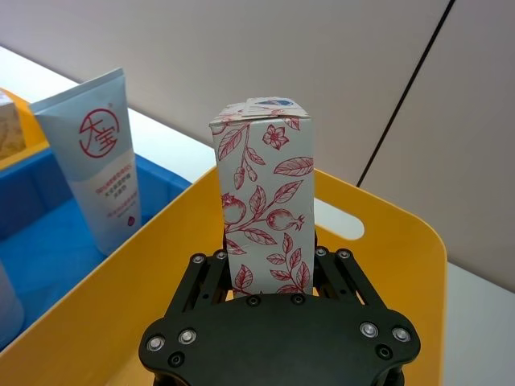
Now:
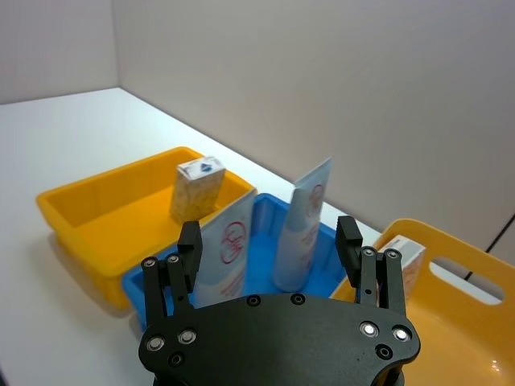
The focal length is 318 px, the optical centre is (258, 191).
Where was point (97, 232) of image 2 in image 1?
out of view
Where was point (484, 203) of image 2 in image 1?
[344, 115]
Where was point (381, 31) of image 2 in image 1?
out of view
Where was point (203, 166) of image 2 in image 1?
out of view
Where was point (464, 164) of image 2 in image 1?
[319, 67]
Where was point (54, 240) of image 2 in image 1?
out of view
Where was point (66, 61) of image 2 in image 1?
out of view
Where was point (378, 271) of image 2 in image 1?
on the gripper
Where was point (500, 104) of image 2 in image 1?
out of view
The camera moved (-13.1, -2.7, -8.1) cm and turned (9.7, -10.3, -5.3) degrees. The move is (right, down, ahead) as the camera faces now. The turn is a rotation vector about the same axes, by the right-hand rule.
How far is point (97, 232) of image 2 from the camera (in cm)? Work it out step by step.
Match in image 1: out of view, so can't triangulate
Estimated depth: about 43.2 cm
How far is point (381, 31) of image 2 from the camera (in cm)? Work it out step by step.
Match in image 1: out of view, so can't triangulate
Estimated depth: about 39.2 cm
